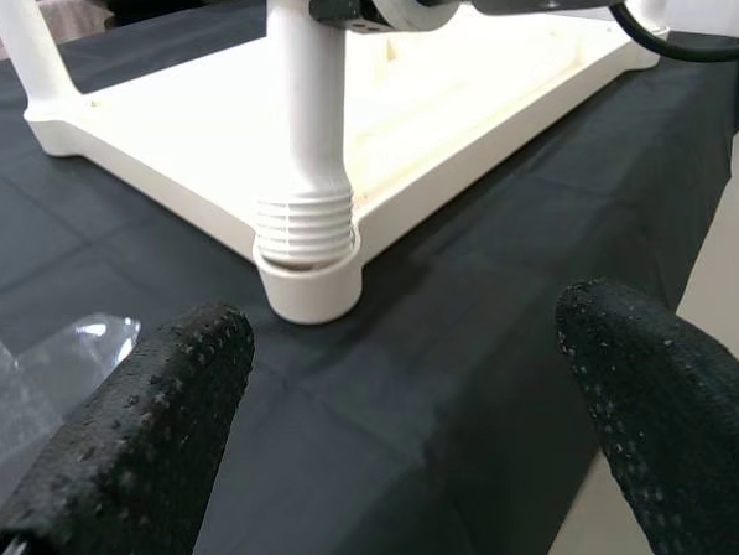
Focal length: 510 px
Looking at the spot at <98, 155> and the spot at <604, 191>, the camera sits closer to the spot at <604, 191>.
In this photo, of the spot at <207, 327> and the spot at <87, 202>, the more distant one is the spot at <87, 202>.
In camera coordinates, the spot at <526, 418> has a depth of 217 millimeters.
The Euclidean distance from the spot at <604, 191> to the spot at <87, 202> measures 363 millimeters.
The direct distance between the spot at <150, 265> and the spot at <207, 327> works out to 241 millimeters.
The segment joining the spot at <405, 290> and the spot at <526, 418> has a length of 89 millimeters.
